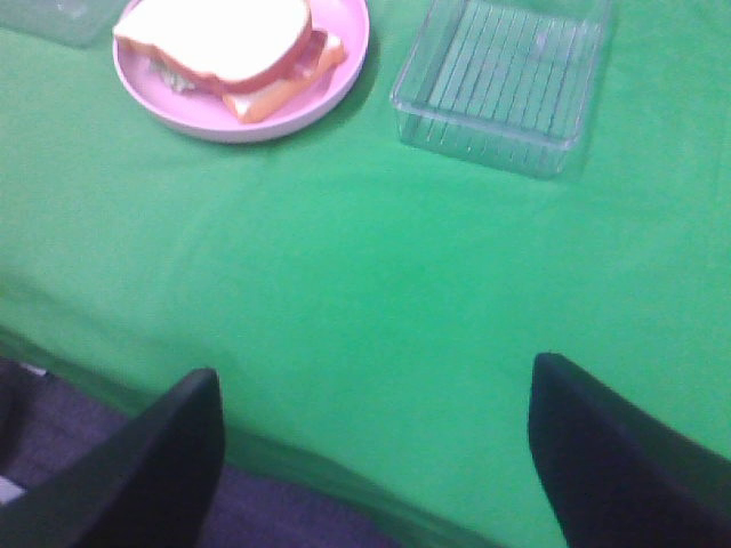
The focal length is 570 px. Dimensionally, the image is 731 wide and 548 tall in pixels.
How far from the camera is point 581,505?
0.316ft

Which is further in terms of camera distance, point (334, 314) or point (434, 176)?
point (434, 176)

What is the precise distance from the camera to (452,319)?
370 millimetres

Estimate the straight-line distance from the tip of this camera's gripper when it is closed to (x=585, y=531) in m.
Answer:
0.046

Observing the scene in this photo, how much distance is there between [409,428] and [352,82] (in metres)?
0.266

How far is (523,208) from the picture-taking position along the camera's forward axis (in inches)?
16.13

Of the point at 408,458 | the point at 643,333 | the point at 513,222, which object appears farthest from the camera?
the point at 513,222

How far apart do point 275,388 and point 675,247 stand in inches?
11.13

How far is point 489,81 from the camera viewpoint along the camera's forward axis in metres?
0.469

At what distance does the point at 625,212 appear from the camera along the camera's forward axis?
1.330 feet

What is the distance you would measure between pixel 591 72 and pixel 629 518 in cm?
45.4

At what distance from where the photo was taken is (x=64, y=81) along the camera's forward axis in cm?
48.4

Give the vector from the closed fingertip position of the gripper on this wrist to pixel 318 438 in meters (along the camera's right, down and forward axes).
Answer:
(-0.028, 0.079, 0.219)

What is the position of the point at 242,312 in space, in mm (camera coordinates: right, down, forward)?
(-81, 39, 377)

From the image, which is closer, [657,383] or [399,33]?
[657,383]

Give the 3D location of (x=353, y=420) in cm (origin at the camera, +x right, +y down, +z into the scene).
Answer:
(-0.7, 10.0, 34.0)

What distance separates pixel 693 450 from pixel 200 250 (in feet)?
1.177

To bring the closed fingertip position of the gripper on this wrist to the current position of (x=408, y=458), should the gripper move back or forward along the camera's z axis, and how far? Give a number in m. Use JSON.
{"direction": "forward", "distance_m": 0.209}

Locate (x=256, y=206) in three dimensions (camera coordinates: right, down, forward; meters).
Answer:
(-0.080, -0.034, 0.417)

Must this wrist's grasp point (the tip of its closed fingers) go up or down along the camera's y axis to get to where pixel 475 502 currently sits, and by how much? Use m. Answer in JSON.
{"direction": "down", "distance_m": 0.107}

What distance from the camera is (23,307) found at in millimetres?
397

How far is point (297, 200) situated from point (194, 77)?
129 millimetres

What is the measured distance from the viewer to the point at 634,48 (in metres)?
0.482

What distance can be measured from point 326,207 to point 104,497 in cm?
34.9

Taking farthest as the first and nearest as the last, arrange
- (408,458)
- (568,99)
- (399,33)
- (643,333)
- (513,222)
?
(399,33) → (568,99) → (513,222) → (643,333) → (408,458)

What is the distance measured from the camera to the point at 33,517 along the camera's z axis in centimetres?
6.8

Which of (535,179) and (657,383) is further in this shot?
(535,179)
